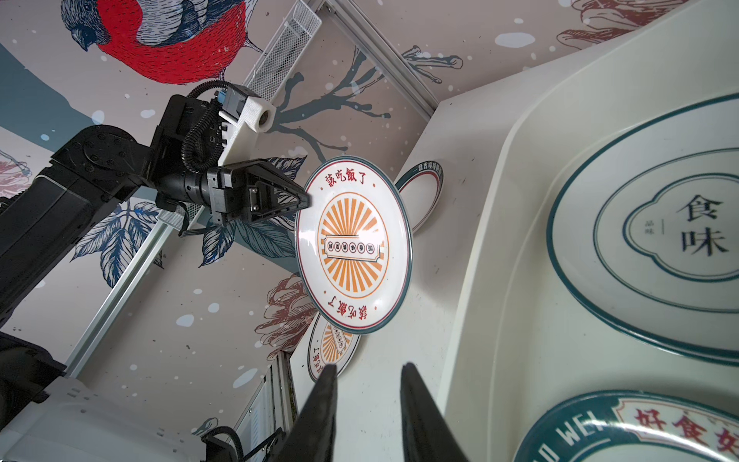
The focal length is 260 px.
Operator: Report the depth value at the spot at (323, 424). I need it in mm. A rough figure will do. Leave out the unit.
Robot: 67
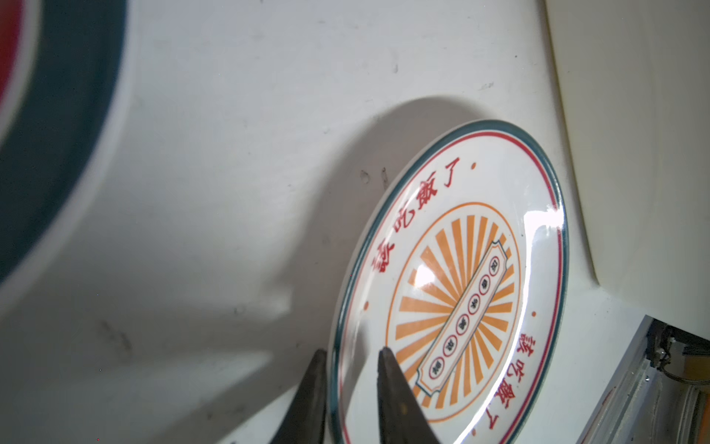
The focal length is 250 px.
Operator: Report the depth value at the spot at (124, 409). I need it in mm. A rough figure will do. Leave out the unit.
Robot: 69
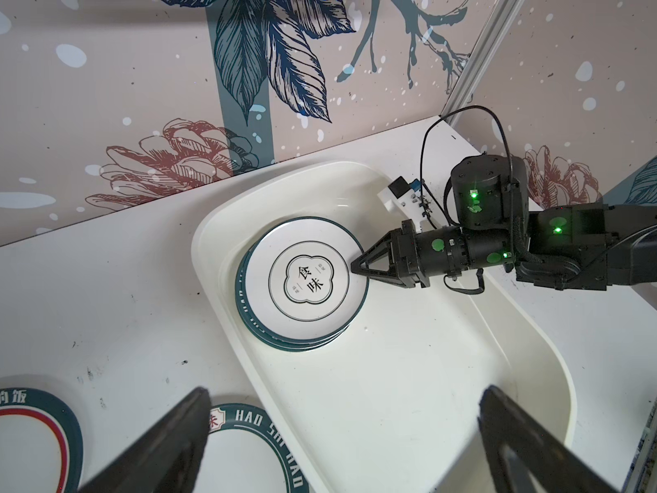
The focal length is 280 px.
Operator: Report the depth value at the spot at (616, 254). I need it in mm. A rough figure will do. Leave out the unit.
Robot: 234
